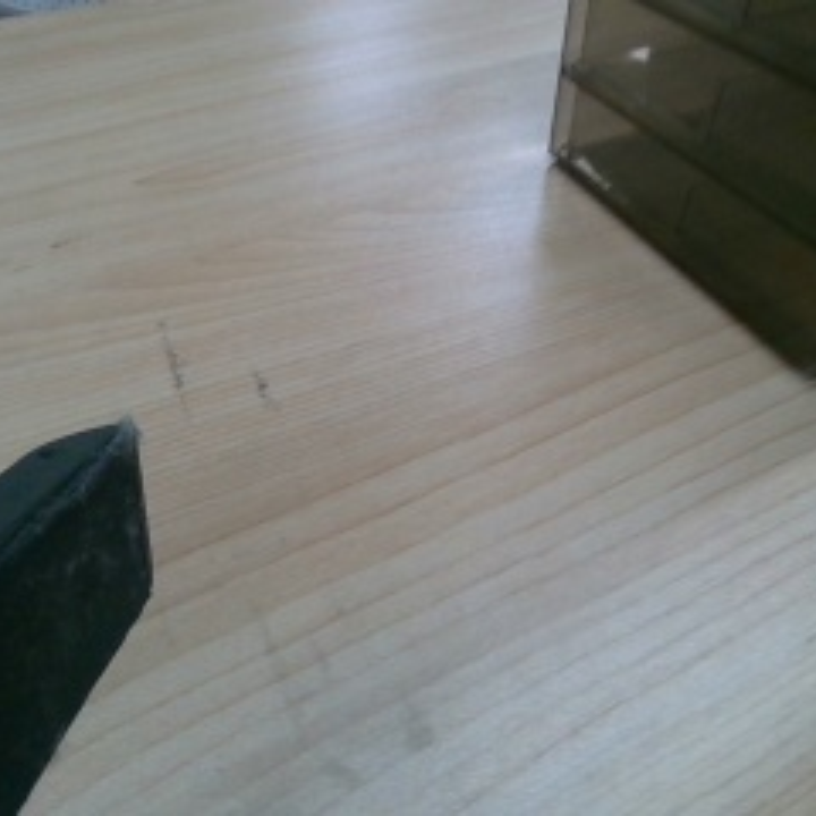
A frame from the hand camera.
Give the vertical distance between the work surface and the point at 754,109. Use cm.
5.7

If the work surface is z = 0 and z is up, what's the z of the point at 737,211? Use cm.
3.0

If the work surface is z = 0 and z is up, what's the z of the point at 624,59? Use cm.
5.0

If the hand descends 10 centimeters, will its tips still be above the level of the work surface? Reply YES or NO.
NO

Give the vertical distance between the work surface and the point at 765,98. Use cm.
6.1

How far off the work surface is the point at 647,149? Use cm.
2.9

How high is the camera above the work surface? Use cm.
14.9

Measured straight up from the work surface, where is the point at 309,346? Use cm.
0.0

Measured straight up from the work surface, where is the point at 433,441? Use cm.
0.0

